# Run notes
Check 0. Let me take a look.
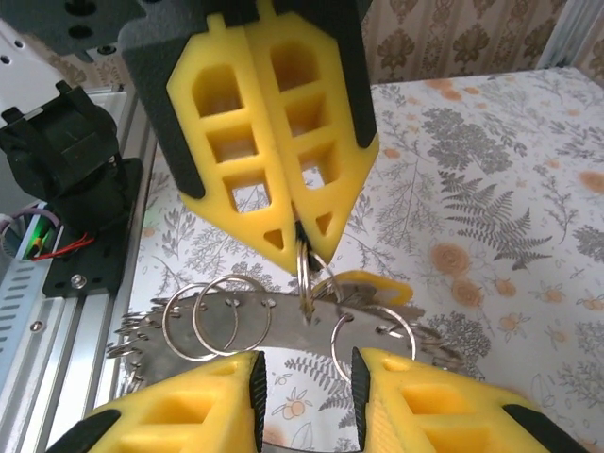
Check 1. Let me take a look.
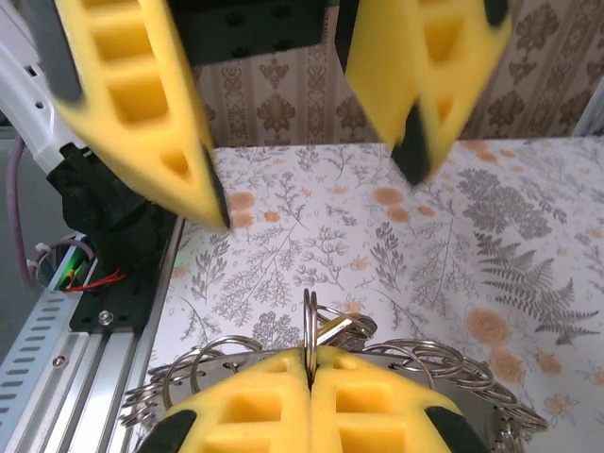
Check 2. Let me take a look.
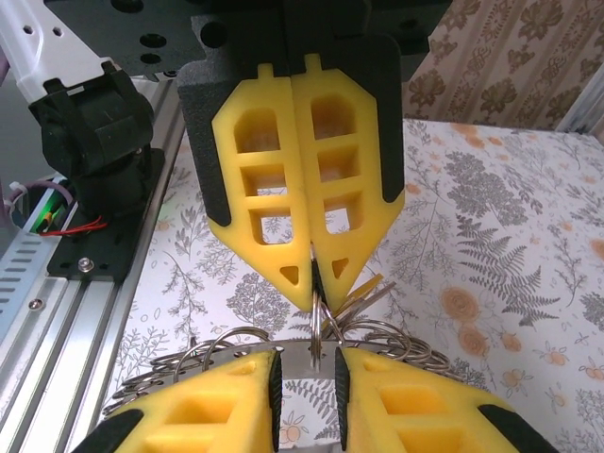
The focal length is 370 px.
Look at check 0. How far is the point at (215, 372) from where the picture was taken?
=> 0.077 m.
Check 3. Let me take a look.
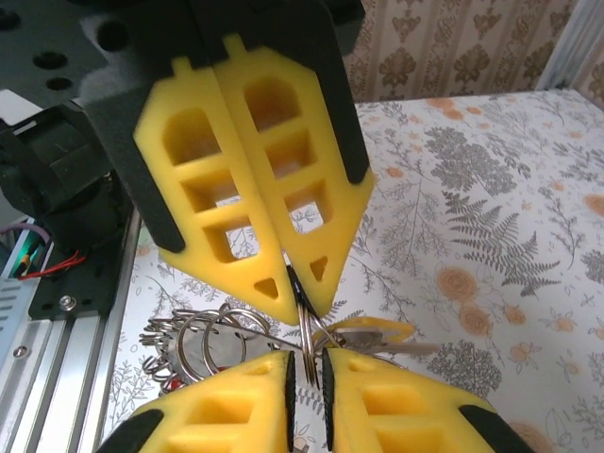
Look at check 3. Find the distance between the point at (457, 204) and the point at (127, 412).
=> 0.397 m.
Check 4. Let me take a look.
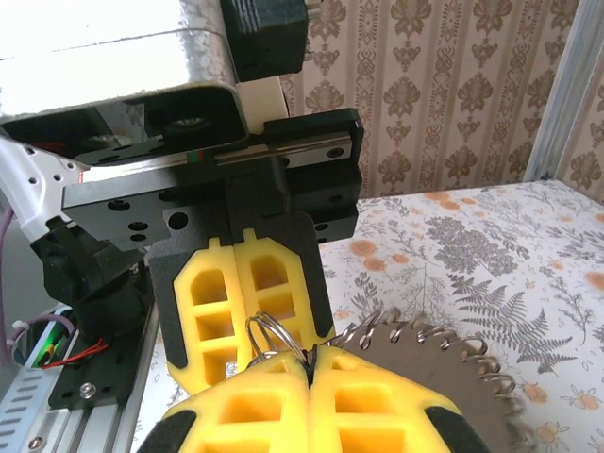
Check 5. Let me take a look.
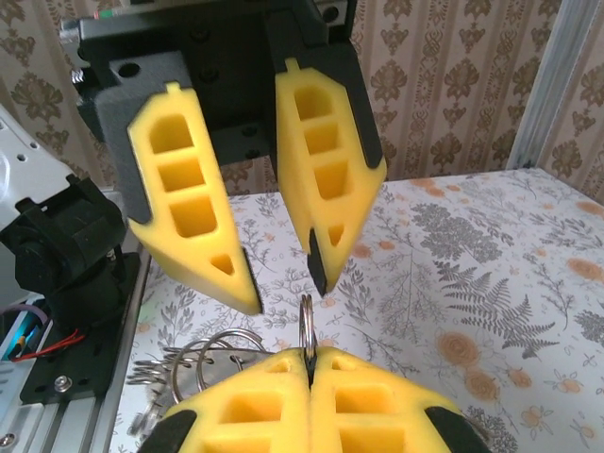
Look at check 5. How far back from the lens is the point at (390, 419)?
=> 0.061 m.
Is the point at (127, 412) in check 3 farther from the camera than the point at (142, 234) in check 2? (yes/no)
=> No.
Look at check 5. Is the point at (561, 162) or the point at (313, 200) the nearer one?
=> The point at (313, 200).
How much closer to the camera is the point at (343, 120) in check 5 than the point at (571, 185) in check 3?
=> 0.360 m.
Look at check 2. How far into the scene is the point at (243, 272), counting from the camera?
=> 0.374 m.
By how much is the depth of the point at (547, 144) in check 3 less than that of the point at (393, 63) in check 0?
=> 0.146 m.
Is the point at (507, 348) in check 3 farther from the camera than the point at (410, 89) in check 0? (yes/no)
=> No.
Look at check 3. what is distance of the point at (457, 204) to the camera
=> 0.442 m.
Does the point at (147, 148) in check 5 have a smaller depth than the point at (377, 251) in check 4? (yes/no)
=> Yes.
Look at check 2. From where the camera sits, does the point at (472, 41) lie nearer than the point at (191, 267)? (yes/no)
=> No.
